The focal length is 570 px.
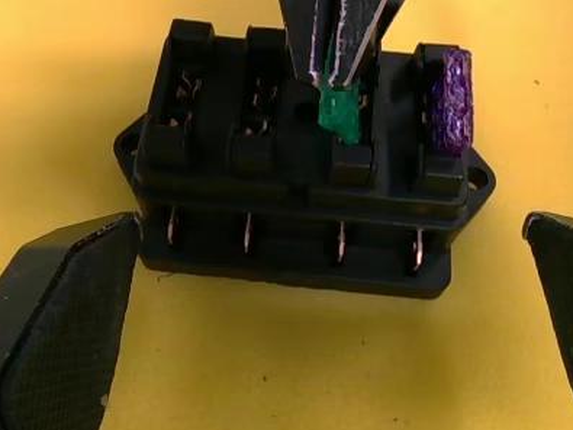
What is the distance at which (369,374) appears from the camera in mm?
116

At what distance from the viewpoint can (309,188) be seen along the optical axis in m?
0.10

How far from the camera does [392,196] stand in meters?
0.10

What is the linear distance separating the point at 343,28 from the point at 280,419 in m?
0.07

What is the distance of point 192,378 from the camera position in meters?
0.11

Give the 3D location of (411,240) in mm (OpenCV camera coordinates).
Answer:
(24, 5, 111)

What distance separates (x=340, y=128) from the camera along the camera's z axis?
3.86 inches

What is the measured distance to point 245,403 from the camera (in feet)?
0.37

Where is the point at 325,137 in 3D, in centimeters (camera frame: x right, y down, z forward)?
(0.7, -1.4, 10.5)

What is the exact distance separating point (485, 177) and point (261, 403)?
0.220 ft

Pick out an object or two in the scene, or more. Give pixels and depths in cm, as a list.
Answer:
- fuse box [306,163]: 10.3 cm
- purple fuse [450,100]: 9.8 cm
- green fuse [340,112]: 9.5 cm

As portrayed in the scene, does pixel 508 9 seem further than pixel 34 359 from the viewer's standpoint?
Yes

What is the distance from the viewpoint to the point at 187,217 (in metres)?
0.11

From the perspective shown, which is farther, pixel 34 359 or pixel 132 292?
pixel 132 292

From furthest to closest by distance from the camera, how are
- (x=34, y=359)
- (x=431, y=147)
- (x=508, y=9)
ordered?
1. (x=508, y=9)
2. (x=431, y=147)
3. (x=34, y=359)

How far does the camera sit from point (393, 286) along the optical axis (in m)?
0.12

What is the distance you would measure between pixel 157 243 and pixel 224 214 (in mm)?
17

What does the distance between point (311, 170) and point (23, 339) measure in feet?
0.19
